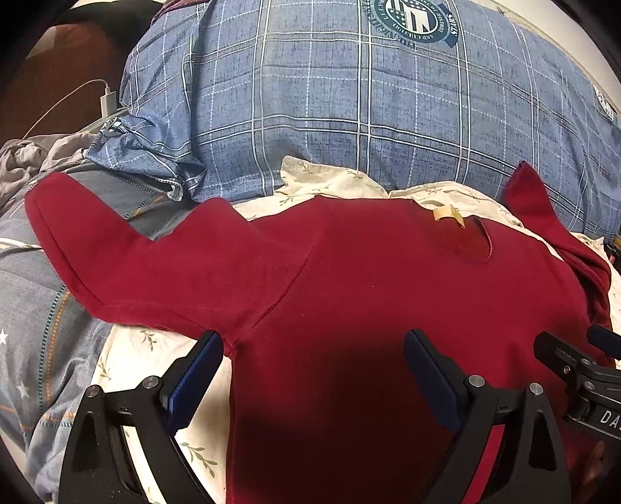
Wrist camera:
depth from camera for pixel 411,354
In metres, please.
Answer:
About 0.102 metres.
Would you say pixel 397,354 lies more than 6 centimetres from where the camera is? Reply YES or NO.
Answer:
YES.
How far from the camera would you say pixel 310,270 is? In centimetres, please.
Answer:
About 17.5 centimetres.
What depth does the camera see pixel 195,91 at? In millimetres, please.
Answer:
About 275 millimetres.
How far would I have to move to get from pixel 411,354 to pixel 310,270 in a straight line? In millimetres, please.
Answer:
About 96 millimetres.
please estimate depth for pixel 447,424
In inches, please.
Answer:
About 2.4 inches.
